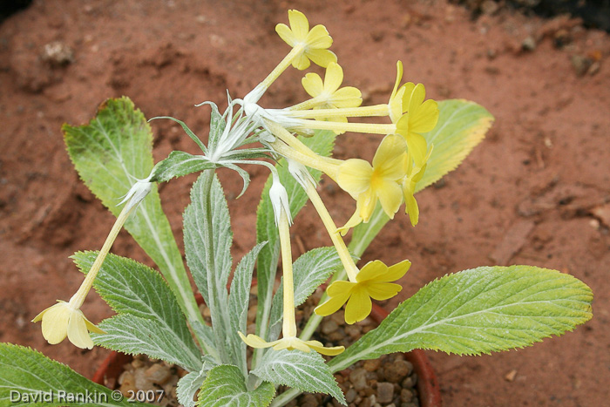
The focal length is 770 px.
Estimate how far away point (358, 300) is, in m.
0.17
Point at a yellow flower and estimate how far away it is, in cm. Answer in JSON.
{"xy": [291, 344], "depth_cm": 16.1}
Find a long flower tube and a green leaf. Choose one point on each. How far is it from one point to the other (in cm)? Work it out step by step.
Long flower tube: at (288, 301), depth ≈ 16.8 cm
Green leaf: at (478, 313), depth ≈ 20.3 cm
Offset in the image plane ≈ 5.0 cm
Depth offset = 20.3 − 16.8 = 3.5 cm
Straight-line distance = √(offset in the image plane² + depth offset²) = √(5.0² + 3.5²) = 6.1 cm
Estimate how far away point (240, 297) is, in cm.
21.2
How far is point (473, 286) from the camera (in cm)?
20.6
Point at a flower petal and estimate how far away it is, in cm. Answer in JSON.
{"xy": [390, 157], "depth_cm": 15.3}
